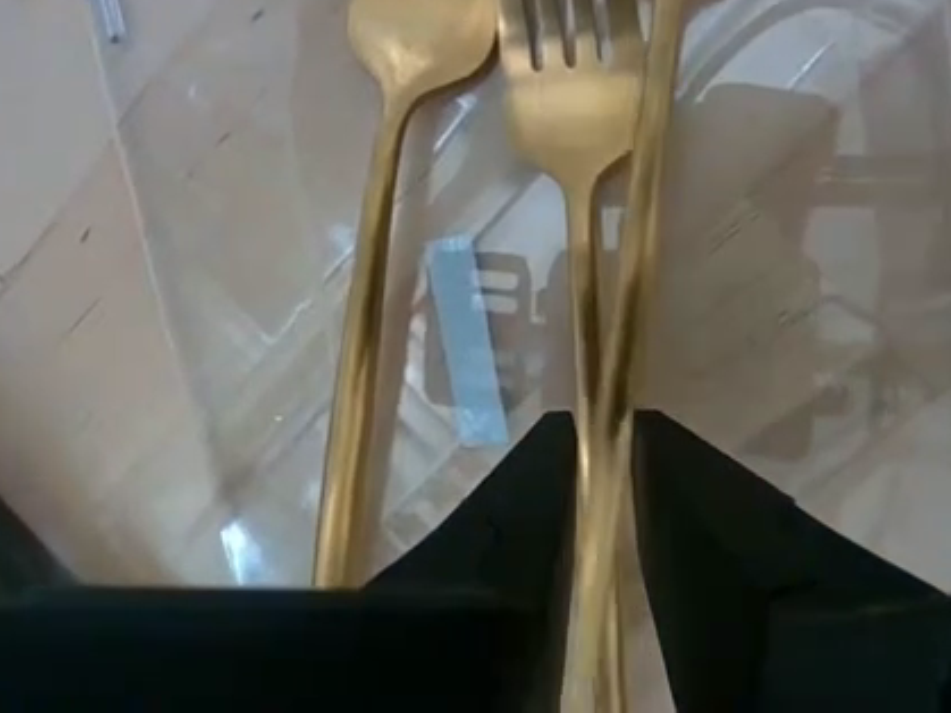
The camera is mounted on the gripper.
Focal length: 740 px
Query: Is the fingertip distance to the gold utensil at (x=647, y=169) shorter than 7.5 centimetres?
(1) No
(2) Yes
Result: 2
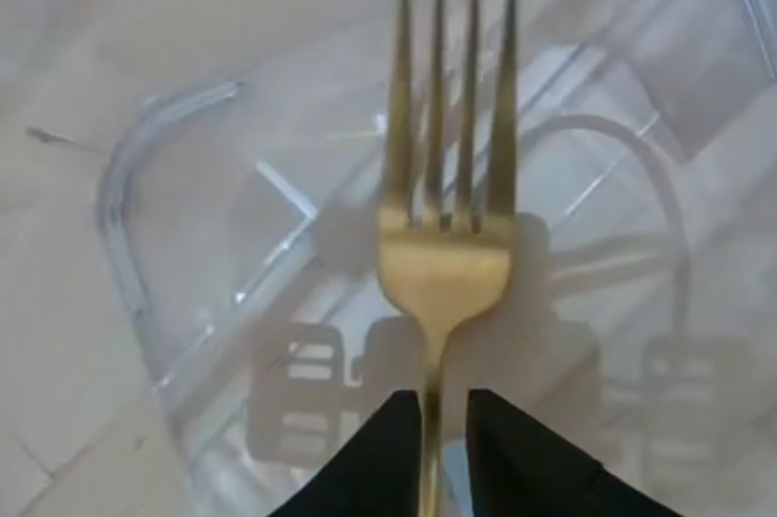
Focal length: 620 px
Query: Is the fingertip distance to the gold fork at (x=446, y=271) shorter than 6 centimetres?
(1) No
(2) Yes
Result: 2
